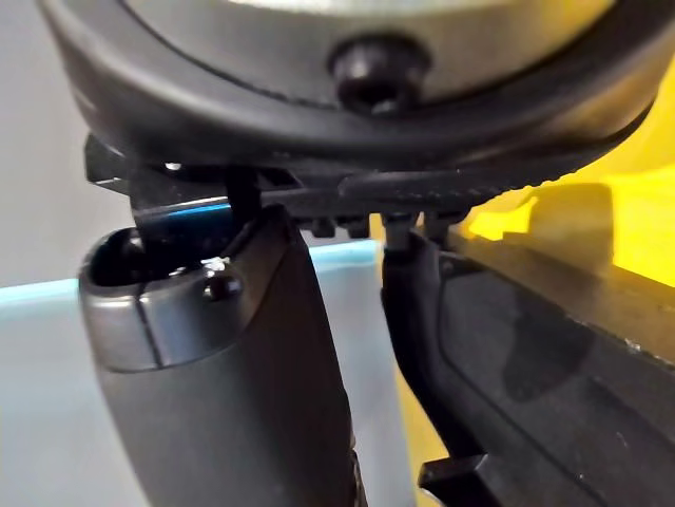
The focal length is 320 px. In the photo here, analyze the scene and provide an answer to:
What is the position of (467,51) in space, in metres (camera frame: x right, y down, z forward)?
(0.019, -0.032, 0.049)

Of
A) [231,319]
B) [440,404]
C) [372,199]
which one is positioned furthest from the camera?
[440,404]

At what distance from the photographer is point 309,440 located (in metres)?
0.07

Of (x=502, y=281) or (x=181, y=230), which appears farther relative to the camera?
(x=502, y=281)

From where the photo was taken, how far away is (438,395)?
0.12 metres

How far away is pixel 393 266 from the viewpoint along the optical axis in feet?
0.40

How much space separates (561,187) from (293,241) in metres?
0.12

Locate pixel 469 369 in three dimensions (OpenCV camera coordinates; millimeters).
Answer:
(43, 38, 109)

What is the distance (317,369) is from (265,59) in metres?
0.07

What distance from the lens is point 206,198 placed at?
0.212ft

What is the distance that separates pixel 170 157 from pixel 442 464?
0.458 feet

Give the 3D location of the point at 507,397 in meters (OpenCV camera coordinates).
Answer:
(0.051, 0.043, 0.099)

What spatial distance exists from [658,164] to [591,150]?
0.07 m

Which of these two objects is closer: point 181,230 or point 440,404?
point 181,230

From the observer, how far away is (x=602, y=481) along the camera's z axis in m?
0.08

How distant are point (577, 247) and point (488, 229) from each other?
0.116ft

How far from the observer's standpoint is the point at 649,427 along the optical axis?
7.2 cm

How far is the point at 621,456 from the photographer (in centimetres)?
8.0

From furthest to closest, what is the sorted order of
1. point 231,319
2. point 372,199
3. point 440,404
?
point 440,404
point 372,199
point 231,319

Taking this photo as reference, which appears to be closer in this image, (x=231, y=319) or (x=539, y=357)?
(x=231, y=319)

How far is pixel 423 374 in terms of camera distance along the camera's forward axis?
0.412 ft

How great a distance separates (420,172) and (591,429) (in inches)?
3.10

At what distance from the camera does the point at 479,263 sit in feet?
0.32
